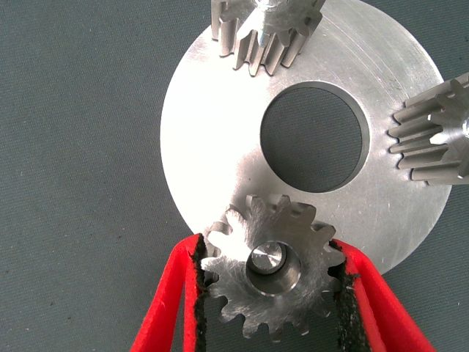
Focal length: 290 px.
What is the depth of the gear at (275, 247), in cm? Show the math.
True span ≈ 4.0 cm
Edges: (251, 335), (289, 199)
Apparent span = sqrt((289 - 251)^2 + (335 - 199)^2) = 141 px
Depth = focal length * true span / apparent span = 290 * 4.0 / 141 = 8.2 cm
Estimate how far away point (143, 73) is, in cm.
12.3
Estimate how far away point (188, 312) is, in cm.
6.8
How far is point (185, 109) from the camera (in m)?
0.119
